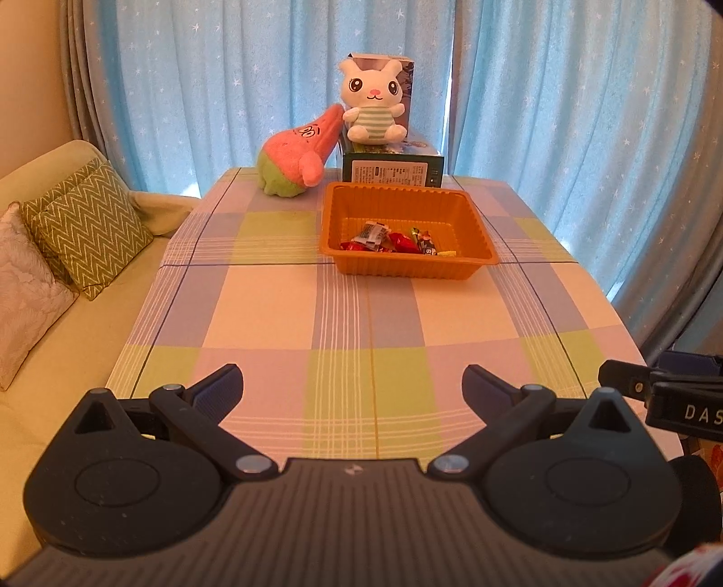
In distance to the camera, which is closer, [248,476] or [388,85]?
[248,476]

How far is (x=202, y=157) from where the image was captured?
1101 millimetres

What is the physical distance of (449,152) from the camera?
2.817ft

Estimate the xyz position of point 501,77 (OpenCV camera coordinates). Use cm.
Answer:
(41.1, -57.9, 74.8)

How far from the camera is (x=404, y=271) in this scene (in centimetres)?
51.5

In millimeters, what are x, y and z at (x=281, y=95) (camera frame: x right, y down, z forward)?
(-214, -565, 875)

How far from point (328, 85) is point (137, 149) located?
85.4 centimetres

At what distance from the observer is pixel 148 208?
109.5 centimetres

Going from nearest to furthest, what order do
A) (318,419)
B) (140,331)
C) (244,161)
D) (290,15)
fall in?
1. (318,419)
2. (140,331)
3. (290,15)
4. (244,161)

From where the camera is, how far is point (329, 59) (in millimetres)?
807

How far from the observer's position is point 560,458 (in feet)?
0.177

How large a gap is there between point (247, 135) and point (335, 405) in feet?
3.040

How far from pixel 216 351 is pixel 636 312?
1516 mm

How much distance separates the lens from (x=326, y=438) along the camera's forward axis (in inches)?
12.89

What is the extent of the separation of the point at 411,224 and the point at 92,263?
3.317 ft

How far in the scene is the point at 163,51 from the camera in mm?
833

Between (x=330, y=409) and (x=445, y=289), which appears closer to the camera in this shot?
(x=330, y=409)
